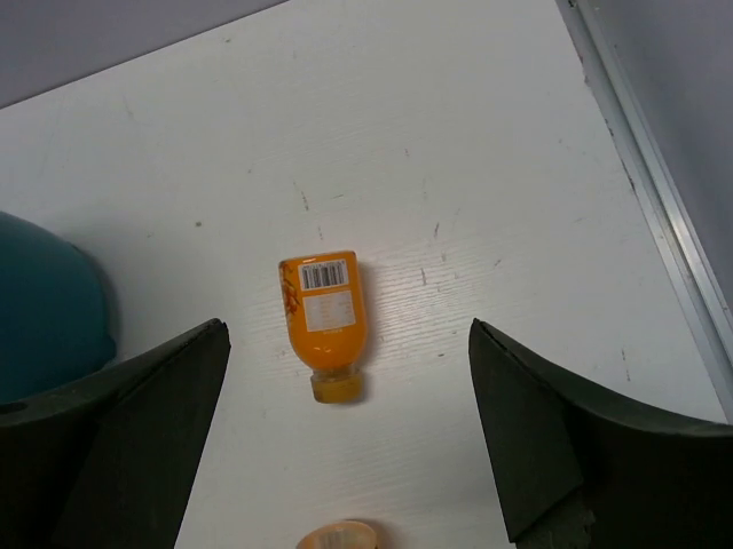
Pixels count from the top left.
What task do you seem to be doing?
Probably picking up a small item
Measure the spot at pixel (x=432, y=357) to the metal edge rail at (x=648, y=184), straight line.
Measured point to point, the spot at pixel (x=432, y=357) and the metal edge rail at (x=648, y=184) are 0.239 metres apart.
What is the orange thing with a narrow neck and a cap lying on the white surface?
It is a small orange bottle lying on its side.
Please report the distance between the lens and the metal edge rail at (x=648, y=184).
In camera coordinates, the metal edge rail at (x=648, y=184) has a depth of 0.382 metres.
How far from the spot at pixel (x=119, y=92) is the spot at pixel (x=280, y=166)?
The estimated distance from the spot at pixel (x=119, y=92) to the spot at pixel (x=280, y=166) is 0.221 metres.
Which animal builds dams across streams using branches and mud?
The beaver builds dams from branches and mud.
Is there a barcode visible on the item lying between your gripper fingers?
Yes, there is a barcode printed on it.
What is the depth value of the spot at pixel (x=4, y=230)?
The spot at pixel (x=4, y=230) is at a depth of 0.343 metres.
